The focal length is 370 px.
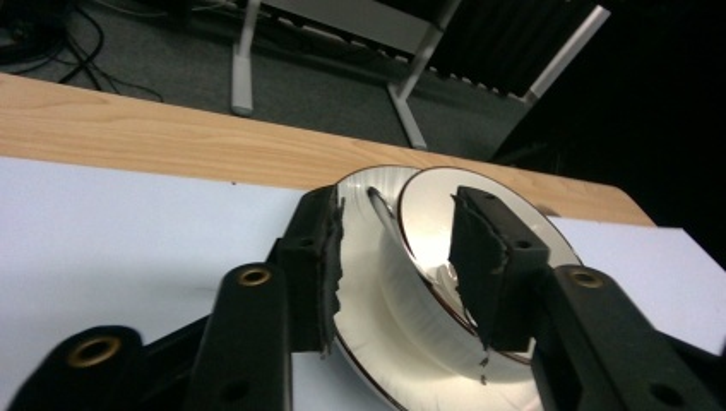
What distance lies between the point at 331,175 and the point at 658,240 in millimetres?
423

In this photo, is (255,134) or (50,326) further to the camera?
(255,134)

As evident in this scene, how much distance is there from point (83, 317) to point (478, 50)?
2458 millimetres

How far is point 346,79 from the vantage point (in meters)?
1.77

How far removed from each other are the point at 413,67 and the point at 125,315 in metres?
1.71

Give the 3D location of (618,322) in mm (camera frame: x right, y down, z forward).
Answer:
(40, 18, 57)

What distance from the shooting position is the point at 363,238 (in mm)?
231

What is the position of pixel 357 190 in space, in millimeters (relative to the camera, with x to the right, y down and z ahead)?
(-4, -10, 241)

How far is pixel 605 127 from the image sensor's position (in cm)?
130.9

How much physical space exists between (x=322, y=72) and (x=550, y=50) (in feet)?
5.22

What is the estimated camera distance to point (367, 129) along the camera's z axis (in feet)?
5.04

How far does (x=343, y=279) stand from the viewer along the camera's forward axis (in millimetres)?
208

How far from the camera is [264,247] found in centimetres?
21.3

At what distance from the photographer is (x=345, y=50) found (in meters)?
1.98

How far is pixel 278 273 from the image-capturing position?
72mm

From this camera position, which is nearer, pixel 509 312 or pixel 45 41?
pixel 509 312

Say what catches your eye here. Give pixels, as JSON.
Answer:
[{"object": "spoon handle", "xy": [379, 202]}]

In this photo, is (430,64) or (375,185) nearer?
(375,185)
